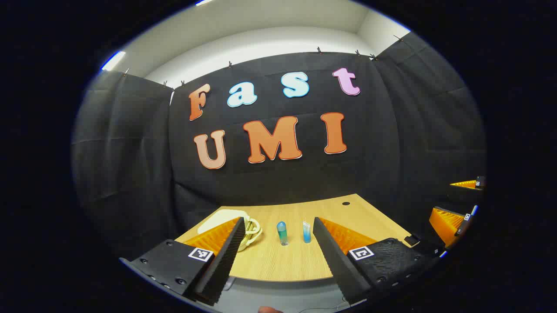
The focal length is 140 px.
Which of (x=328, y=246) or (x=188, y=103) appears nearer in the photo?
(x=328, y=246)

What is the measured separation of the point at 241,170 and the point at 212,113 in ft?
1.855

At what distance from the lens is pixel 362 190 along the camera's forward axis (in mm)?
881

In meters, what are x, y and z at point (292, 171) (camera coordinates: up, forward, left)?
(-0.093, 0.961, -0.100)

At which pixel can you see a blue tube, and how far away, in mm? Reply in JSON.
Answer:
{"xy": [307, 232], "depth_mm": 514}

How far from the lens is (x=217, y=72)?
903 millimetres

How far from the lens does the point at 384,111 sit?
29.36 inches

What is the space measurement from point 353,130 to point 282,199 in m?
0.772

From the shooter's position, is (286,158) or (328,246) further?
(286,158)

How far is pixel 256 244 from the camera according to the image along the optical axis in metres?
0.565

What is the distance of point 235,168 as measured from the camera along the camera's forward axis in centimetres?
100.2

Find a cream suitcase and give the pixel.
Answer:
[221, 218]

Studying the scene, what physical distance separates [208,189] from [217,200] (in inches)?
5.19

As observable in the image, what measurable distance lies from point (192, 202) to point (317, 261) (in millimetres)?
1189

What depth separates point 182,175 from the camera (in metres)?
1.057

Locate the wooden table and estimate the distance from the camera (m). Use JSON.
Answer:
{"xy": [300, 261], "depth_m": 0.414}

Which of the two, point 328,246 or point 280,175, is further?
point 280,175

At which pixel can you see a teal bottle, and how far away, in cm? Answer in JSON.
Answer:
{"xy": [282, 233], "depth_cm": 52.7}

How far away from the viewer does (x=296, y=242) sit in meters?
0.550

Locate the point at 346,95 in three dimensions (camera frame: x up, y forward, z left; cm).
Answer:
(51.9, 81.4, -48.6)
